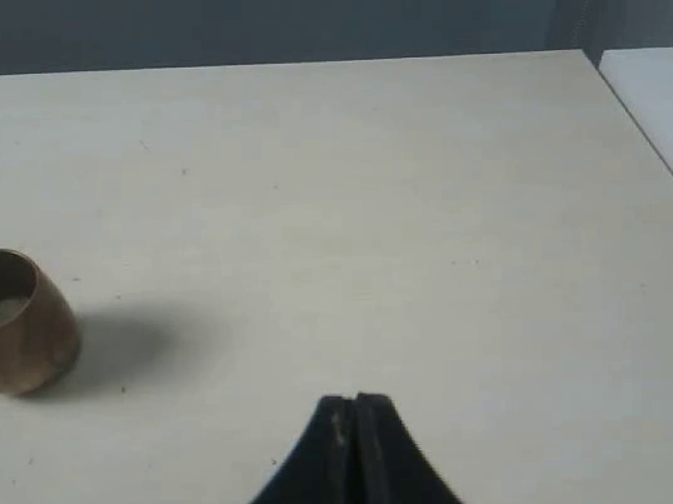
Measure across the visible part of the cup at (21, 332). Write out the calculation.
Physical size ≈ 8.7 cm
Endpoints: (21, 254), (21, 394)
Size in pixels = 394 − 254 = 140 px
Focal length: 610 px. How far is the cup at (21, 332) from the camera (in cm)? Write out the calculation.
Depth = focal length × physical size / size in pixels = 610 × 8.7 / 140 = 37.9 cm
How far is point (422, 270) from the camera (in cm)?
48.7
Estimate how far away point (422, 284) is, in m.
0.478
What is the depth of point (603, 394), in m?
0.418
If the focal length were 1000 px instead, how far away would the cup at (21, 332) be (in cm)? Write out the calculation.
Depth = focal length × physical size / size in pixels = 1000 × 8.7 / 140 = 62.1 cm
